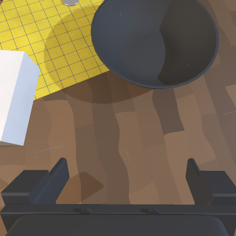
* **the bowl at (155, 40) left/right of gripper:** Right
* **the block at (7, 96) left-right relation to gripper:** Left
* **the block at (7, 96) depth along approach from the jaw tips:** 0.046 meters
